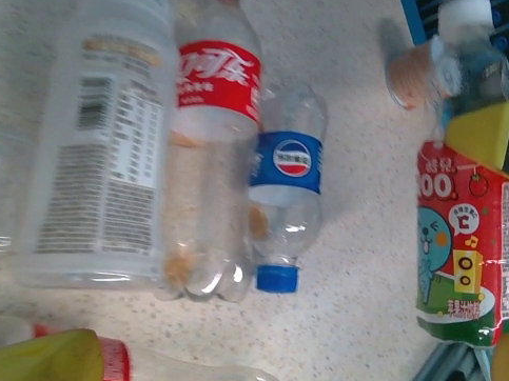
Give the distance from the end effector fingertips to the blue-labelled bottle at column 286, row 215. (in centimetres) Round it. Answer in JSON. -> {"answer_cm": 20}
